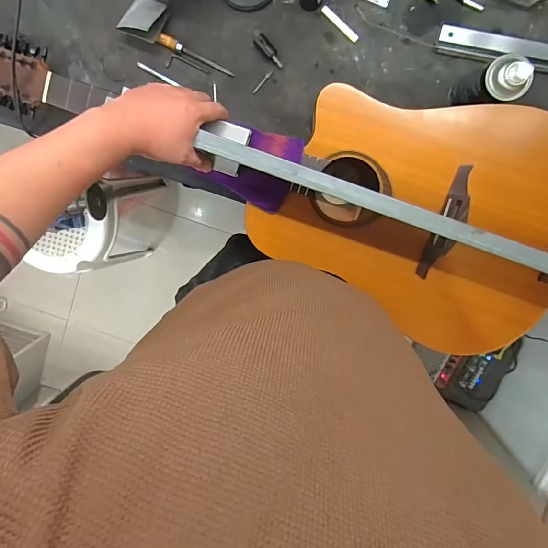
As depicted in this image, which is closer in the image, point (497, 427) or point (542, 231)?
point (542, 231)

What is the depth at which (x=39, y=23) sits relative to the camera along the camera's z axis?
59.1 cm

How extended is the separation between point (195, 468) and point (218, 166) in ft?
1.397

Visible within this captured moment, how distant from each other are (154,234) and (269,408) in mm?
1387

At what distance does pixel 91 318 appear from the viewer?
1558 millimetres

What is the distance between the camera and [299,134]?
640 millimetres

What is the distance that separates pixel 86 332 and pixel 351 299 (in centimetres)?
151.7

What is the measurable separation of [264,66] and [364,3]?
7.85 inches

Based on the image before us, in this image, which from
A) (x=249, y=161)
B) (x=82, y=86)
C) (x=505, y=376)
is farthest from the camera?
(x=505, y=376)

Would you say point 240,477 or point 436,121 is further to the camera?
point 436,121

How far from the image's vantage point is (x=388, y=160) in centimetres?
53.1

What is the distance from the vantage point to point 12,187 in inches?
12.39

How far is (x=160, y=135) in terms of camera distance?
42.2cm

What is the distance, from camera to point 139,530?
0.155m

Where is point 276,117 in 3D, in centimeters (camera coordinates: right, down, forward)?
(0.4, -29.4, 62.7)

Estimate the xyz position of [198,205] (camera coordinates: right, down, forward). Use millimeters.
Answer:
(-319, -296, 1447)

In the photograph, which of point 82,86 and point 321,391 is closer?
point 321,391

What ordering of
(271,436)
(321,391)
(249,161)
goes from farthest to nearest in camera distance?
(249,161), (321,391), (271,436)

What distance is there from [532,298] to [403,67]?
17.20 inches

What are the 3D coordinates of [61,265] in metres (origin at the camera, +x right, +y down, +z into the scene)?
(-0.635, -0.035, 1.046)

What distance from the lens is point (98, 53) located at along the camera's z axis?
599 mm

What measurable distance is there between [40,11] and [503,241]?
2.828 feet

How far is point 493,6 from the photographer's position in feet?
1.850
